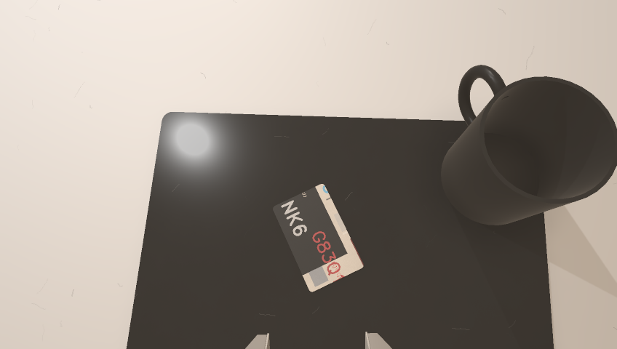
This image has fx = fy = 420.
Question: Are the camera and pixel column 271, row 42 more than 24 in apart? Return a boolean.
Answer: False

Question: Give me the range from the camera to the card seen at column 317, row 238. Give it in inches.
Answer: It's roughly 15.1 in from the lens.

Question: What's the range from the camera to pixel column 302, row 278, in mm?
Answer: 377 mm.

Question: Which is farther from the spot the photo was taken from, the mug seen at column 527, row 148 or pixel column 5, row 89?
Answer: Looks like pixel column 5, row 89.

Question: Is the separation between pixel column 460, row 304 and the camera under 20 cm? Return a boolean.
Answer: False

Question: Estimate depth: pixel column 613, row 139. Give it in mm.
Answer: 276 mm, roughly.

